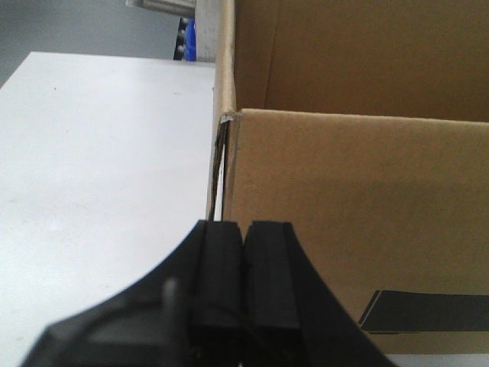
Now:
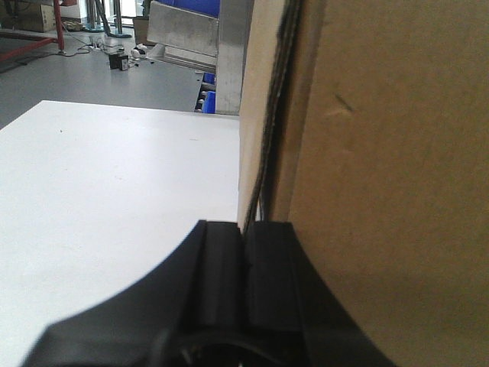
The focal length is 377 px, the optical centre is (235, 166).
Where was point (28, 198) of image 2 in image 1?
[40, 161]
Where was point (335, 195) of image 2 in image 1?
hidden
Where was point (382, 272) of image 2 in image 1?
hidden
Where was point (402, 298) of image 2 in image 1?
hidden
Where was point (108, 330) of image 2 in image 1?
on the gripper
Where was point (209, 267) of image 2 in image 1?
on the gripper
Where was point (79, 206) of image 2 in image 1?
[84, 167]
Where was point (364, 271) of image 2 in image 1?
hidden
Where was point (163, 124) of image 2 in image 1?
[148, 76]
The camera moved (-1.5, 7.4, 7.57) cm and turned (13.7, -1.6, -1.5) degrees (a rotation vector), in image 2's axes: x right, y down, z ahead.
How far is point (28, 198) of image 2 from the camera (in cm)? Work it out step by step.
Match in image 1: (40, 161)
Lens distortion: small
Without the rotation = (40, 161) rotated by (-13.7, 1.6, 1.5) degrees = (48, 247)
Shift in y = 247 - 198 = 49 px
Pixels from centre = 247 - 166 = 81 px
Depth = (focal length * move down - pixels from centre * move ahead) / shift = (377 * 7.4 - 81 * 7.57) / 49 = (2789.8 - 613.17) / 49 = 2176.63 / 49 = 44.4 cm
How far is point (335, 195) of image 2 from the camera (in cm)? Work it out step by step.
Match in image 1: hidden, so can't triangulate
Depth by eye ~ 11.2 cm
